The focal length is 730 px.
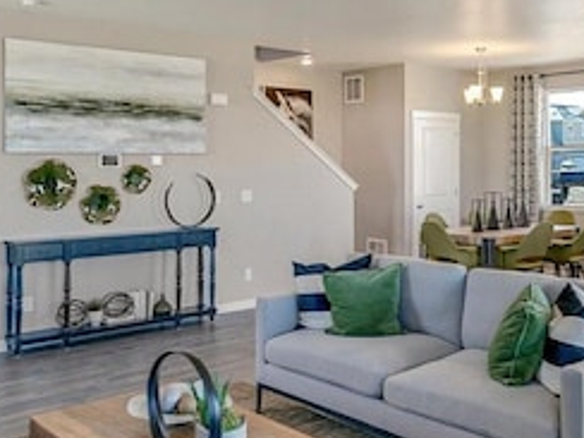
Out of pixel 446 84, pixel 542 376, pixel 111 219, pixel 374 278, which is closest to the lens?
pixel 542 376

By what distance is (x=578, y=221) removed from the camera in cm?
863

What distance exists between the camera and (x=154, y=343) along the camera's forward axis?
19.4 feet

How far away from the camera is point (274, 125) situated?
7269mm

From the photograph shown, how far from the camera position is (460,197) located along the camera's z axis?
373 inches

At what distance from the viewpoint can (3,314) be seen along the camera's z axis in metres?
5.81

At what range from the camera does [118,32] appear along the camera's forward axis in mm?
6291

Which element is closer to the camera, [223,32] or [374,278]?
[374,278]

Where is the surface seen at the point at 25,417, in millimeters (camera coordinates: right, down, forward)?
(-1479, 1104, 4296)

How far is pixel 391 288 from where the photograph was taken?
13.4 ft

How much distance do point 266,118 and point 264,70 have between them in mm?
2178

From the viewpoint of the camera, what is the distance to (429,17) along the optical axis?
586 centimetres

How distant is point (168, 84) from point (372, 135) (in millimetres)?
3481

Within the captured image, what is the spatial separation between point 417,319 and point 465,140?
233 inches

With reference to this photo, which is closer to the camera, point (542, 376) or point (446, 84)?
point (542, 376)

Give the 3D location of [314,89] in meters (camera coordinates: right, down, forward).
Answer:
(0.32, -1.71, 9.58)

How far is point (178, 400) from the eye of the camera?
279cm

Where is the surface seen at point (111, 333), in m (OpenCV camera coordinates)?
(-1.45, 0.92, 6.15)

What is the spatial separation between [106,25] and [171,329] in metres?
2.62

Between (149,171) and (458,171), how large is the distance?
4.52m

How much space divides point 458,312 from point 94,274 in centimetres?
343

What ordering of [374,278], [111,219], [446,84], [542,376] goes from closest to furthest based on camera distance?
1. [542,376]
2. [374,278]
3. [111,219]
4. [446,84]

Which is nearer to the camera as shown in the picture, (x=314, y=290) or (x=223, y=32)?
(x=314, y=290)
